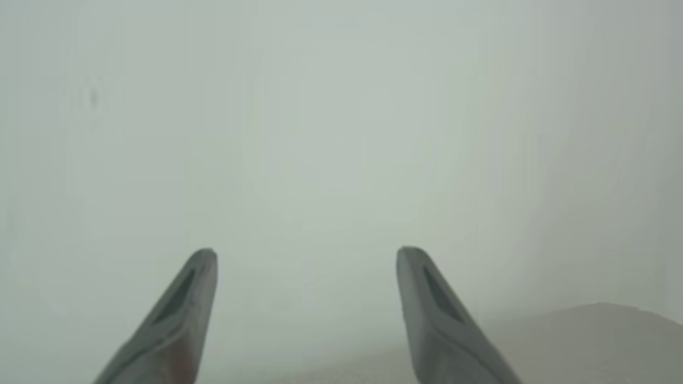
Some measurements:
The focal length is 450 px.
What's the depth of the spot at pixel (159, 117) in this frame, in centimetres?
44.2 cm.
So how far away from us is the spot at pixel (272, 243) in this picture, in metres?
0.525 m.
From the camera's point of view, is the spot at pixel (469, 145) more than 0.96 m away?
Nope.
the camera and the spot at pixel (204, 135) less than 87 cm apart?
Yep.
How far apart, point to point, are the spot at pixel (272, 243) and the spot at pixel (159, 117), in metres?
0.189 m.
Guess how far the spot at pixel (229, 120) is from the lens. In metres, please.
0.474 m.
